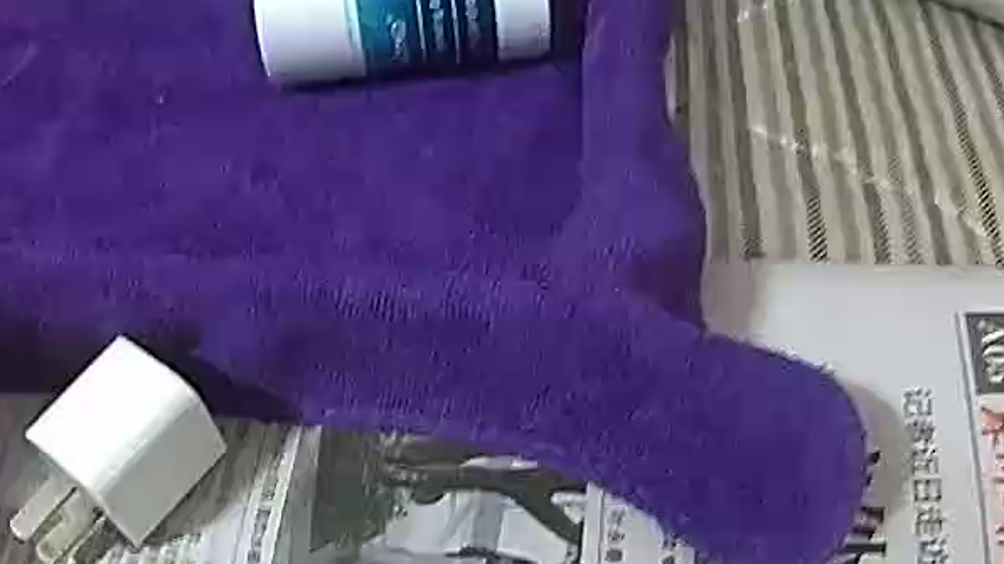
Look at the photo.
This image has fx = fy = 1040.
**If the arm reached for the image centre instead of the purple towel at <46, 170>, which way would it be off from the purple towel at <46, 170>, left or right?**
Right

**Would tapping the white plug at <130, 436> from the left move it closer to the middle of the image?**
Yes

